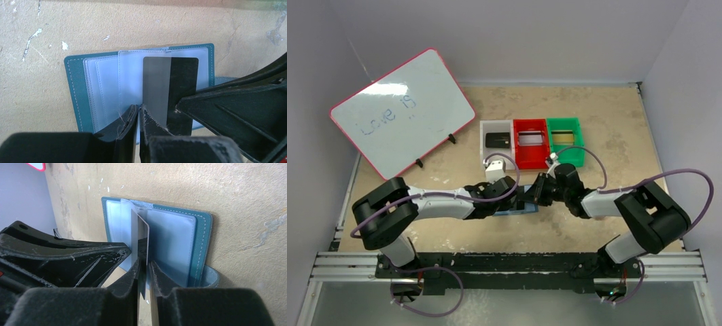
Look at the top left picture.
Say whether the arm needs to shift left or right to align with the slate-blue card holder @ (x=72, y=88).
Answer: Left, I think.
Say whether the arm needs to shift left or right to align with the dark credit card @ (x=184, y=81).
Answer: Right, I think.
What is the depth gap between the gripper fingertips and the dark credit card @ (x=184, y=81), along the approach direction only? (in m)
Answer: Around 0.030 metres forward.
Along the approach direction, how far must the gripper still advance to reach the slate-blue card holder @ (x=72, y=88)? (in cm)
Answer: The slate-blue card holder @ (x=72, y=88) is 0.6 centimetres ahead.
